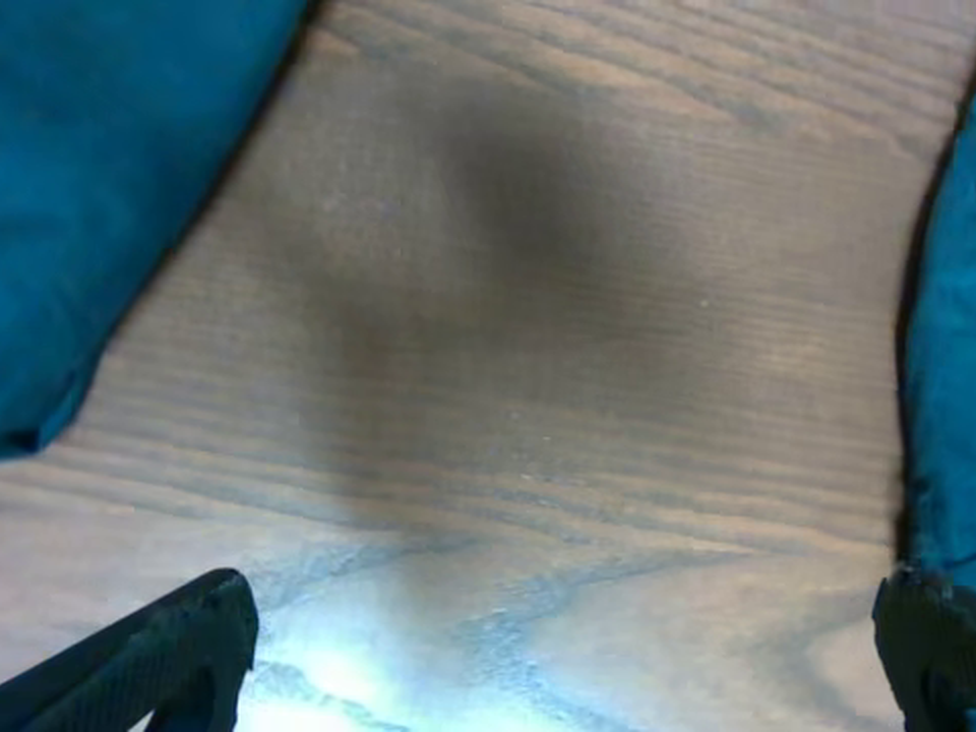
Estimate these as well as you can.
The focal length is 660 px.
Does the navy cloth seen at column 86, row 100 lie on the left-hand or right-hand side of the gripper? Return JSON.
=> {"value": "left"}
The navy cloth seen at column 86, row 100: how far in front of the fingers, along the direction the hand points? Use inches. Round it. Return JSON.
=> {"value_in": 6}
